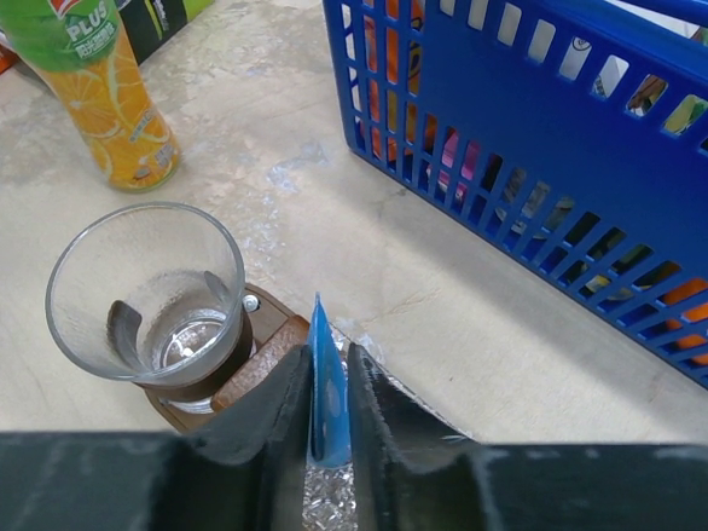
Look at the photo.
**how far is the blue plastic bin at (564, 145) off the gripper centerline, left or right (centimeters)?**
Right: 11.8 cm

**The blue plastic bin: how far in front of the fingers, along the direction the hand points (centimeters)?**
12.7 cm

